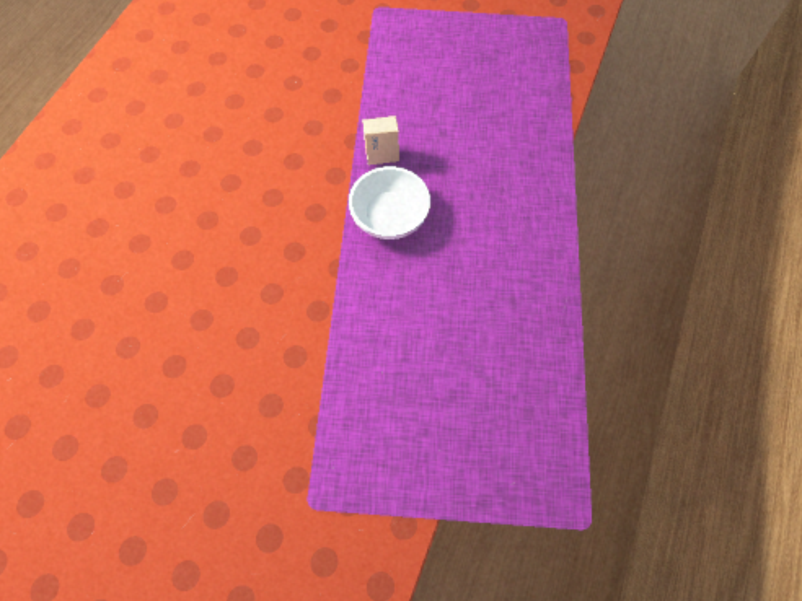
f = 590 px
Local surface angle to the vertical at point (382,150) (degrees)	0
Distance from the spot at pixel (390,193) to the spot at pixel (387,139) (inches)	2.1
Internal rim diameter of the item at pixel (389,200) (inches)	2.9
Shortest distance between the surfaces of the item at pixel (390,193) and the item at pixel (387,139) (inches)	0.9
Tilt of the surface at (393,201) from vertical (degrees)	89
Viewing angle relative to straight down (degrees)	23
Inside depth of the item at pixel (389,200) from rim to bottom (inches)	0.8
